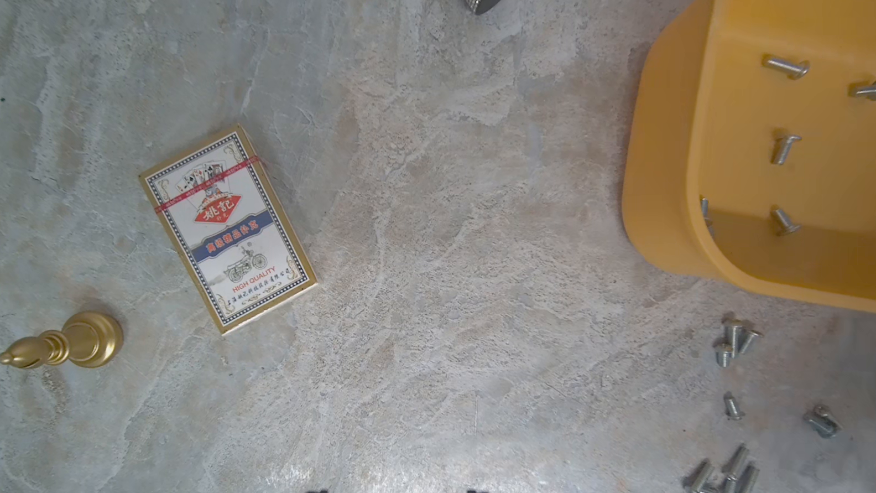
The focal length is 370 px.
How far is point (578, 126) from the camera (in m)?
0.22
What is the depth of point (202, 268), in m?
0.19
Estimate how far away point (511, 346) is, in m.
0.23
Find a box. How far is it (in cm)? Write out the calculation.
Location: (210, 191)
Opposite edges: (179, 255), (278, 202)
Size in the image = √((278 - 179)² + (255 - 202)²) = 112 px
True size ≈ 5.6 cm
Distance from the camera = focal length · true size / size in the image = 370 · 5.6 / 112 = 18.5 cm
